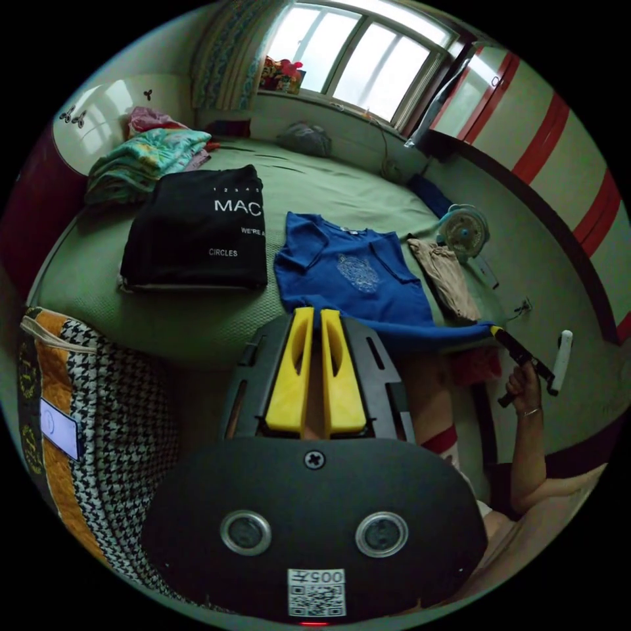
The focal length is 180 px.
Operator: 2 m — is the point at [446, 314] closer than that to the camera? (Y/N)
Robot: Y
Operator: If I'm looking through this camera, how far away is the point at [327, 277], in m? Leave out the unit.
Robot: 0.642
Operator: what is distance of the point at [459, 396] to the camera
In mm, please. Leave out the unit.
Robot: 1481
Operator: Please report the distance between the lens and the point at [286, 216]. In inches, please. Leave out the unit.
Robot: 28.1
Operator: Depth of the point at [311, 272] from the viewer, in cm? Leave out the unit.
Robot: 62.6
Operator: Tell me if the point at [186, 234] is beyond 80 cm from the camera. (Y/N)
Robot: N
